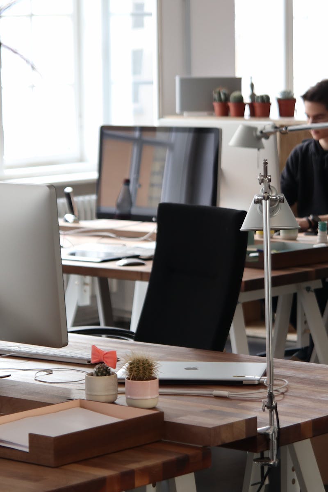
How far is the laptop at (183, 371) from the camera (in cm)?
303.9
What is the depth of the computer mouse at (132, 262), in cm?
536.5
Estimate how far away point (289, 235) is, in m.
6.038
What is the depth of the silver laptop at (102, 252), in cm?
580.1
